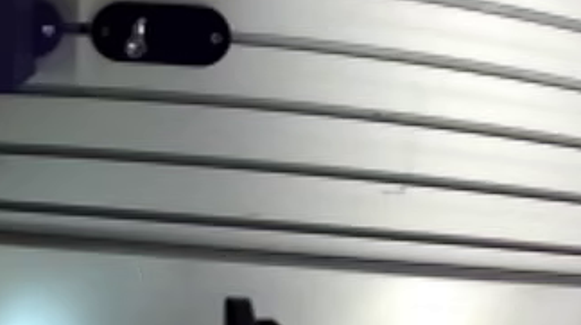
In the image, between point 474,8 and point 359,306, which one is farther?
point 359,306

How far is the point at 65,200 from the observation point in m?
0.540

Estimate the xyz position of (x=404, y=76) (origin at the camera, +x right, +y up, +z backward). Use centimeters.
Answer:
(9.1, 6.9, -54.3)

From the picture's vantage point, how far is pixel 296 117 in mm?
542

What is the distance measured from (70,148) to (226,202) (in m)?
0.133

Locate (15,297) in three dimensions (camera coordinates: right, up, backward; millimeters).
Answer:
(-235, -114, -549)

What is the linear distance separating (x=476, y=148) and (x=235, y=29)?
22.1cm

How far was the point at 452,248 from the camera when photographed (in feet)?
1.942

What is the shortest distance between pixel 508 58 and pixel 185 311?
345 mm

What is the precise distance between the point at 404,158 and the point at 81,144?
0.856 ft

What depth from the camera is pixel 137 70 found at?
51.8 cm

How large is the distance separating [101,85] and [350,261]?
0.253 meters

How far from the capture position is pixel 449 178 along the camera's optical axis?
575 mm

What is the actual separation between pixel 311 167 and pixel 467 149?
5.25 inches

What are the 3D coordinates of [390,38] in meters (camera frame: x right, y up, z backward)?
(0.079, 0.097, -0.532)

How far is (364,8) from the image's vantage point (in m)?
0.523

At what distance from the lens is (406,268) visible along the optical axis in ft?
1.926

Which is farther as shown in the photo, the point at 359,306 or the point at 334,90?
the point at 359,306

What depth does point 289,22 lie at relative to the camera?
52.1 cm

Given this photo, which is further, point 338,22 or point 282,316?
point 282,316

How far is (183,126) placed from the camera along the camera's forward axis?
1.755 feet
